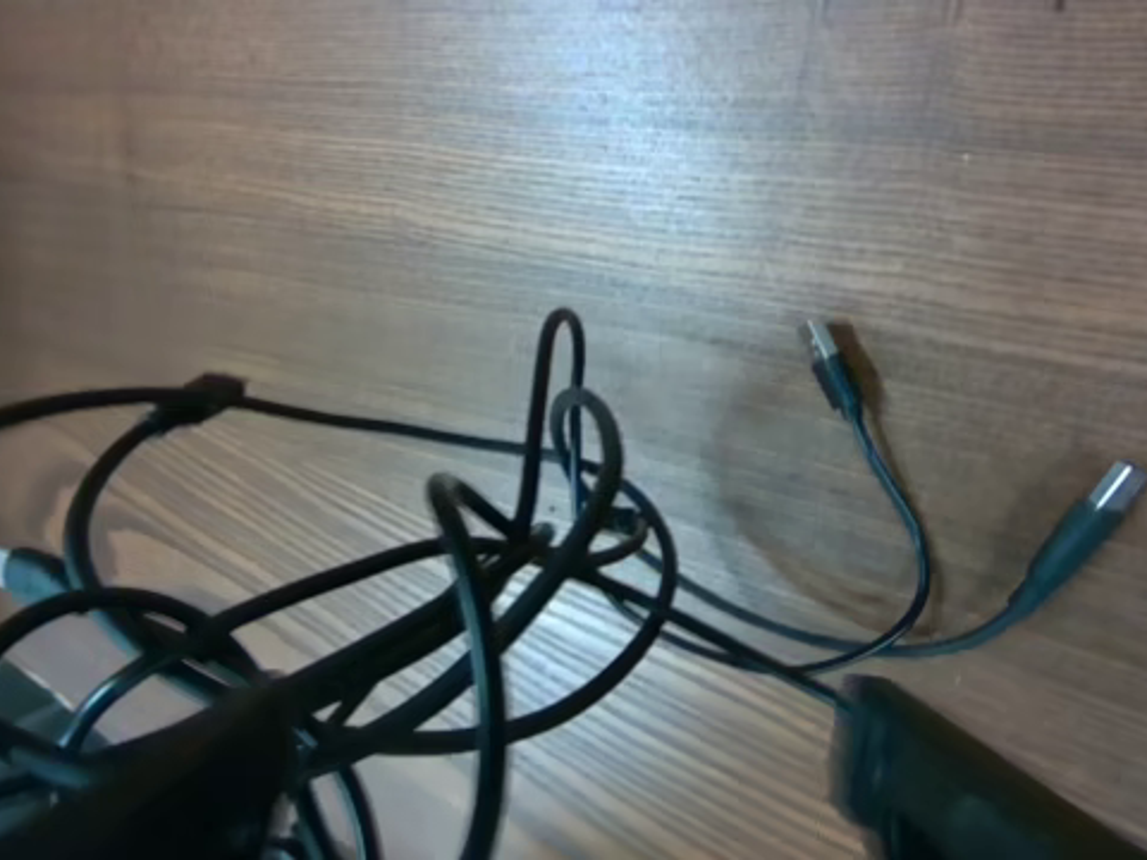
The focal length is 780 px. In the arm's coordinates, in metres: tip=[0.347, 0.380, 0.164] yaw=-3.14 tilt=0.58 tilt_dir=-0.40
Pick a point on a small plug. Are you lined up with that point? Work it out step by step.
Small plug: pixel (832, 371)
Spot straight below the gripper: (868, 444)
Gap right in the image ≈ -0.012 m
Gap up in the image ≈ 0.023 m
Image right, in the arm's axes = (cos(yaw), sin(yaw)) = (cos(-3.14), sin(-3.14)) = (-1.000, -0.002)
Image up, in the arm's axes = (-sin(yaw), cos(yaw)) = (0.002, -1.000)
Move = gap right * image right + gap up * image up = -0.012 * (-1.000, -0.002) + 0.023 * (0.002, -1.000) = (0.012, -0.023) m
Goal = tip + move = (0.347, 0.380) + (0.012, -0.023) = (0.359, 0.357) m
Distance to move = sqrt(0.012^2 + (-0.023)^2) = 0.026 m
Lined up (within 0.02 m)? 0.026 >= 0.02, so no
